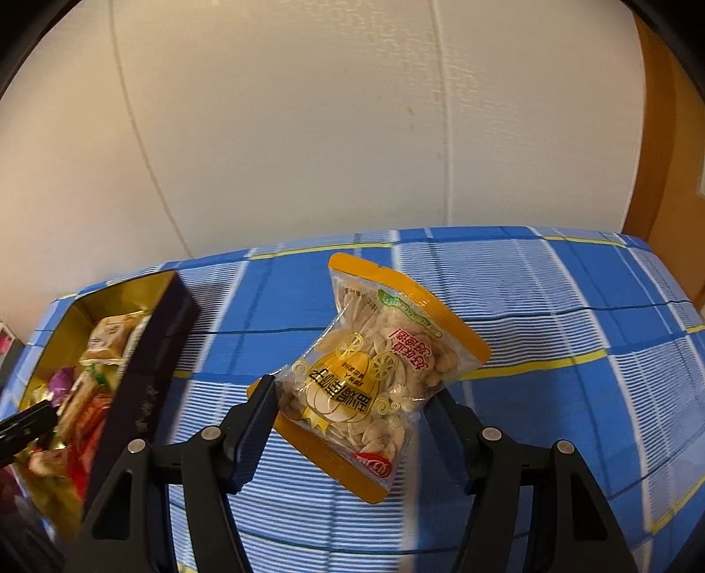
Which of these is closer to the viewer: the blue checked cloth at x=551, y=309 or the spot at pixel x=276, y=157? The blue checked cloth at x=551, y=309.
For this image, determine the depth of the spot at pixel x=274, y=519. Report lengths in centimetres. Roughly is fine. Approximately 12 centimetres.
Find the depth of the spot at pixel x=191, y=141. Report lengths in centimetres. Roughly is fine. Approximately 25 centimetres.
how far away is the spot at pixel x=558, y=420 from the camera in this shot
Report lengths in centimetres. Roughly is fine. Approximately 13 centimetres.
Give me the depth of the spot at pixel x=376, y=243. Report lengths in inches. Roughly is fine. Approximately 12 inches.
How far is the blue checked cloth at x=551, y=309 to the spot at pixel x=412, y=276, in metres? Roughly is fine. Approximately 0.14 metres.
